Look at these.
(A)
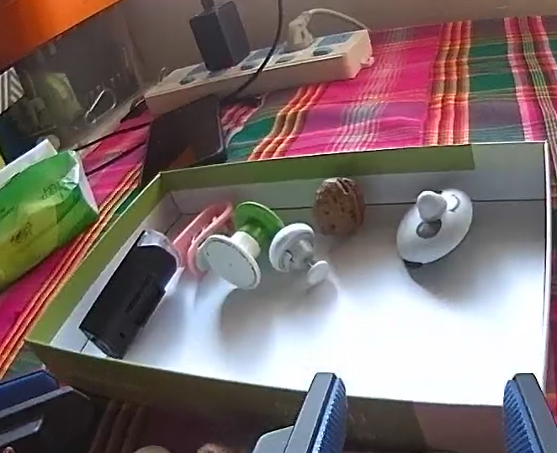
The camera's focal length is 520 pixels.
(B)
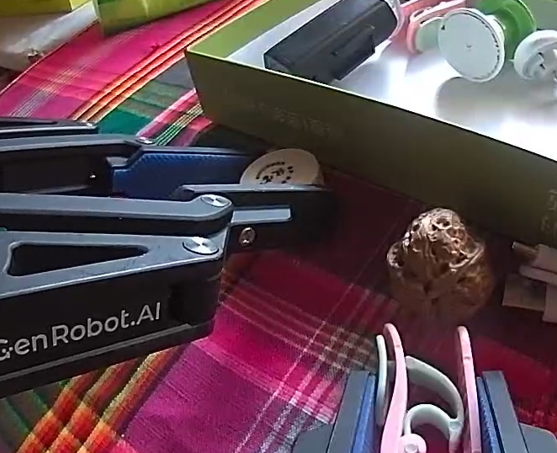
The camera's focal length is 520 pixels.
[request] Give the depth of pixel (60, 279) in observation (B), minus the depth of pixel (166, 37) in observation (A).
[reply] -62.0 cm
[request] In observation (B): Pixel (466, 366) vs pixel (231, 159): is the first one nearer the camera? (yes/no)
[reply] yes
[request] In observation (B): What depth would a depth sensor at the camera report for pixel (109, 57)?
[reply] about 32.1 cm
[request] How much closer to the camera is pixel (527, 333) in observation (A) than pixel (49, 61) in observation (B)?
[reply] 17.3 cm
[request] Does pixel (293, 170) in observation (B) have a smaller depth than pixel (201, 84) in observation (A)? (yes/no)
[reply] yes
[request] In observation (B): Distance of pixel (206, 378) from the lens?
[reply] about 14.3 cm
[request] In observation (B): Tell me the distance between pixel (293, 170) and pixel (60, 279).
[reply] about 10.0 cm
